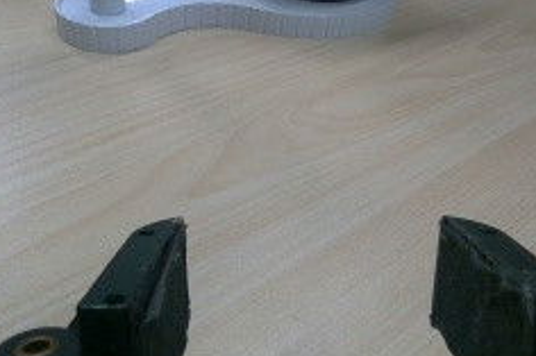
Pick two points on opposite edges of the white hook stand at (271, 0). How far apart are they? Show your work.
Actual size ≈ 21.7 cm
Endpoints: (55, 0), (394, 0)
Size in the image = 394 - 55 = 339 px
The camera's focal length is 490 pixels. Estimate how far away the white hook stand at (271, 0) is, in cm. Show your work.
Distance from the camera = focal length × actual size / size in the image = 490 × 21.7 / 339 = 31.4 cm
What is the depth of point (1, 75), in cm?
24.7
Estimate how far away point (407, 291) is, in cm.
18.5
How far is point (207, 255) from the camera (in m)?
0.185
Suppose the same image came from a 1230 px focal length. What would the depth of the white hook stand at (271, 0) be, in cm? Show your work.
Distance from the camera = focal length × actual size / size in the image = 1230 × 21.7 / 339 = 78.7 cm
